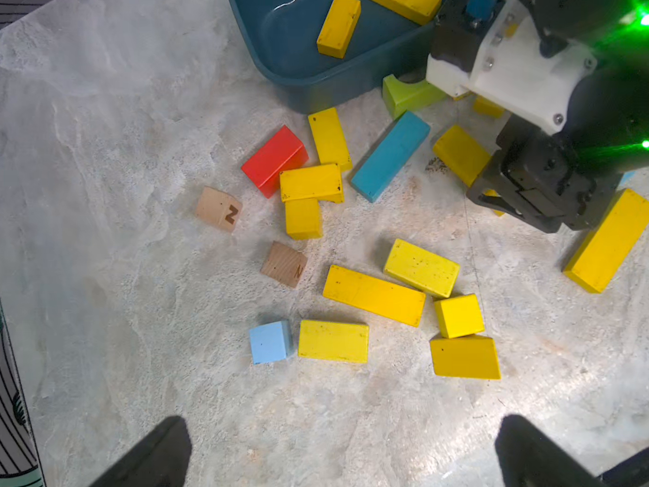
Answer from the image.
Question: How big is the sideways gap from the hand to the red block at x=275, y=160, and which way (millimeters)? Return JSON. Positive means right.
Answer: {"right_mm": -63}

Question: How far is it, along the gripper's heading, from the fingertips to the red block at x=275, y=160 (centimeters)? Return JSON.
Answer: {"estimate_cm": 23.7}

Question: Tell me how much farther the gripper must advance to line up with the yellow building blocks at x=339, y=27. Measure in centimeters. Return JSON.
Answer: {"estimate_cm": 32.8}

